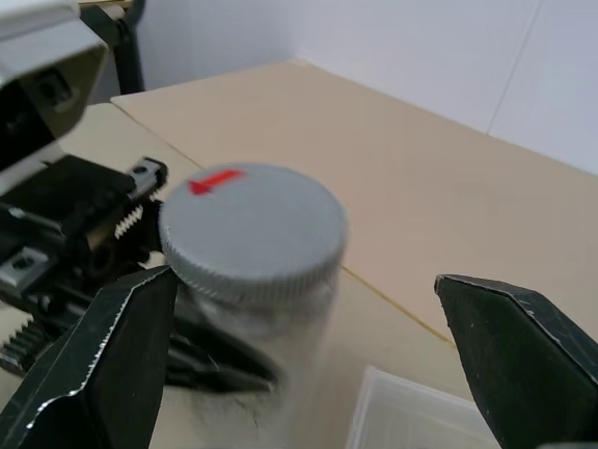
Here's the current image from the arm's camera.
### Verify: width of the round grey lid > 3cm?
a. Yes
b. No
a.

